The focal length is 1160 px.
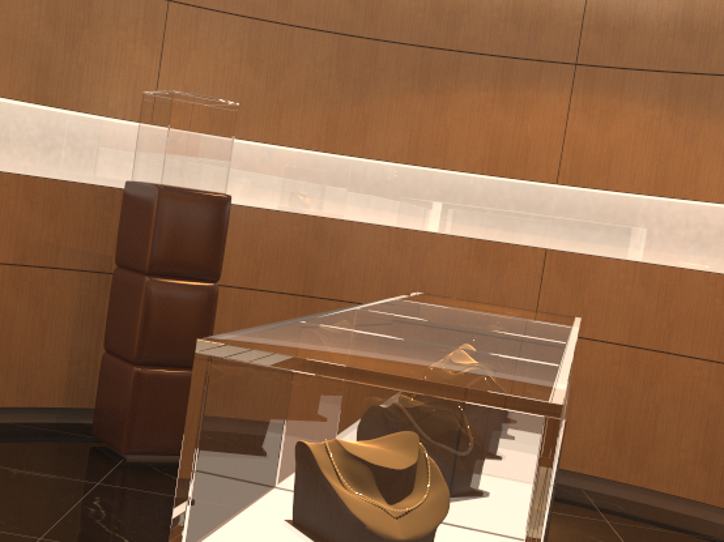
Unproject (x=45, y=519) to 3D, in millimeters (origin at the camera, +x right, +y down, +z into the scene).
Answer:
(-1358, 1067, 4858)

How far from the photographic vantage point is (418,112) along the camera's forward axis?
7417mm

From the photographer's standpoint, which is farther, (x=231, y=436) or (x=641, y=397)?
(x=641, y=397)

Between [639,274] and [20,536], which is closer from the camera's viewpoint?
[20,536]

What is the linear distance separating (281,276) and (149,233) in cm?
142

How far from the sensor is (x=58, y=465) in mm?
5804

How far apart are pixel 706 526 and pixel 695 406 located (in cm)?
70

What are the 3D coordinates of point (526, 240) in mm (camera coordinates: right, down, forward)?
(1020, -188, 7408)

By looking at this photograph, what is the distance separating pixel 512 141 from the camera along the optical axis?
741 centimetres

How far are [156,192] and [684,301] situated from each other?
3.22 m

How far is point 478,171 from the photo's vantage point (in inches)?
293

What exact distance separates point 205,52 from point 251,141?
0.61 m

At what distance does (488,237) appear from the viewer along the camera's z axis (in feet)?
24.4

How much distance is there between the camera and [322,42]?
7.29 m

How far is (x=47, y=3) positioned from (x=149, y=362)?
6.89ft

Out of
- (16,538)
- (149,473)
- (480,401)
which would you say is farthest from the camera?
(149,473)

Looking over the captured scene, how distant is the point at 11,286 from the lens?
6.44 meters

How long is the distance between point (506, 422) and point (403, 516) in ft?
0.74

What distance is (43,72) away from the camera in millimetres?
6415

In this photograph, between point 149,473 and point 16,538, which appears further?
point 149,473

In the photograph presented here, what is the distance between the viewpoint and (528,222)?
741 centimetres

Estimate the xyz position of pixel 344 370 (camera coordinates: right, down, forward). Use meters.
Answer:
(-0.03, 0.16, 1.88)

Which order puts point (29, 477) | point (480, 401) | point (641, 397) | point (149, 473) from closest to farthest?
point (480, 401)
point (29, 477)
point (149, 473)
point (641, 397)
